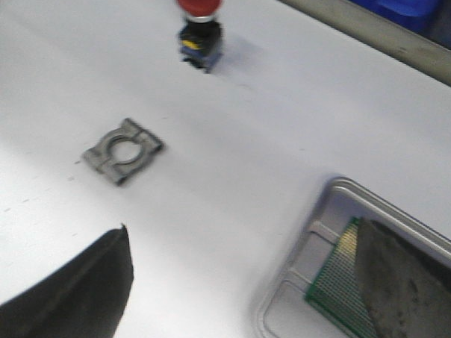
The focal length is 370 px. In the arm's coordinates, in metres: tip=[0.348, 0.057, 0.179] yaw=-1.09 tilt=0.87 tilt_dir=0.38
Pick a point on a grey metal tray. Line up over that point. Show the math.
Grey metal tray: pixel (286, 317)
Going straight down, the gripper lands at: (217, 310)
Gap right in the picture ≈ 0.050 m
Gap up in the picture ≈ -0.004 m
Picture right, in the arm's axes = (cos(yaw), sin(yaw)) = (cos(-1.09), sin(-1.09)) = (0.462, -0.887)
Picture up, in the arm's axes = (-sin(yaw), cos(yaw)) = (0.887, 0.462)
Move = gap right * picture right + gap up * picture up = 0.050 * (0.462, -0.887) + (-0.004) * (0.887, 0.462) = (0.020, -0.046) m
New position = tip + move = (0.348, 0.057) + (0.020, -0.046) = (0.368, 0.011) m
Length of the move = sqrt(0.020^2 + (-0.046)^2) = 0.050 m
Already lined up (within 0.02 m)? 0.050 >= 0.02, so no
